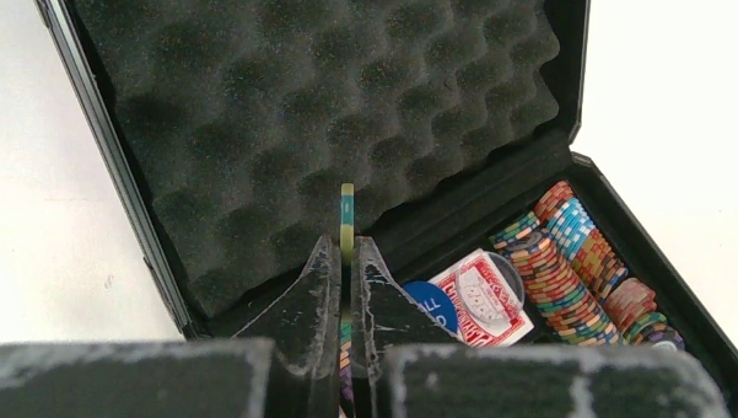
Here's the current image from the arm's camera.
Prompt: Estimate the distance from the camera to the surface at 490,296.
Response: approx. 14.3 inches

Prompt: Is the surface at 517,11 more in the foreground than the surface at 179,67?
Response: no

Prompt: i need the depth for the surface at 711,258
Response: approx. 18.9 inches

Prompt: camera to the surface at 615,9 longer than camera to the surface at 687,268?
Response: yes

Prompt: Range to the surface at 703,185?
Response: approx. 20.3 inches

